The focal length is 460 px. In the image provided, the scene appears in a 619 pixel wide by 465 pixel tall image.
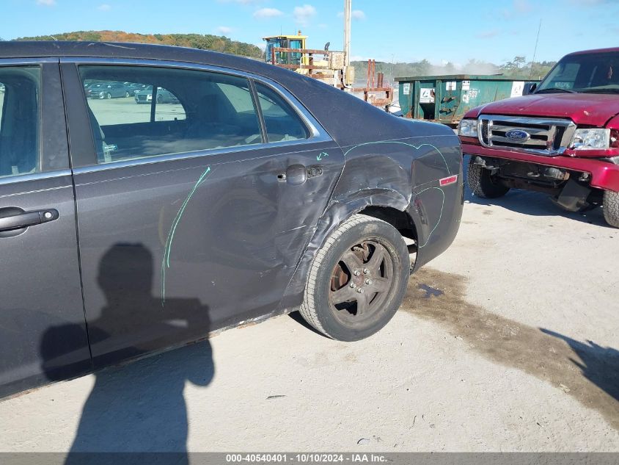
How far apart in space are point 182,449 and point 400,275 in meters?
1.74

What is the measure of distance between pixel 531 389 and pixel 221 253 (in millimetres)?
1918

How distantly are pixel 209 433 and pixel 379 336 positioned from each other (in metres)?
1.35

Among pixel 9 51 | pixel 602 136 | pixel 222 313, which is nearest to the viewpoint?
pixel 9 51

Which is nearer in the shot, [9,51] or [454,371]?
[9,51]

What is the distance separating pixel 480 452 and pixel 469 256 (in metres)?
2.67

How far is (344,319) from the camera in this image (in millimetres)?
3039

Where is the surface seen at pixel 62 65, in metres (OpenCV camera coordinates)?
(-1.10, -0.75, 2.07)

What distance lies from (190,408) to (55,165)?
4.67ft

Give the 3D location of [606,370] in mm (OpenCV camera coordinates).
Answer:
(1809, 839, 2825)

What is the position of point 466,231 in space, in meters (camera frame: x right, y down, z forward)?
(1.82, -0.02, 5.40)

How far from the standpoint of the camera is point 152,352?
91.7 inches

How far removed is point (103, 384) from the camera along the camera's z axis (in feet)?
8.90

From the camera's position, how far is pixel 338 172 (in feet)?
9.07

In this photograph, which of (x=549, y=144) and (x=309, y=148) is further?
(x=549, y=144)

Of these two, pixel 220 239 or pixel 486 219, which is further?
pixel 486 219

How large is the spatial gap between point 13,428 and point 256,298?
4.55ft

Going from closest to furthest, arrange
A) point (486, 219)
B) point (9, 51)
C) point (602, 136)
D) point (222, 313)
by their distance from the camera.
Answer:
point (9, 51) < point (222, 313) < point (602, 136) < point (486, 219)

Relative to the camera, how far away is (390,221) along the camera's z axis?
3375 mm

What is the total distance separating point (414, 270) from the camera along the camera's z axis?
138 inches

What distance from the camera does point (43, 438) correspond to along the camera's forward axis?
2306 mm

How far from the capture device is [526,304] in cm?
363

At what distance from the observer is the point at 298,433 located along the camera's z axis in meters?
2.35
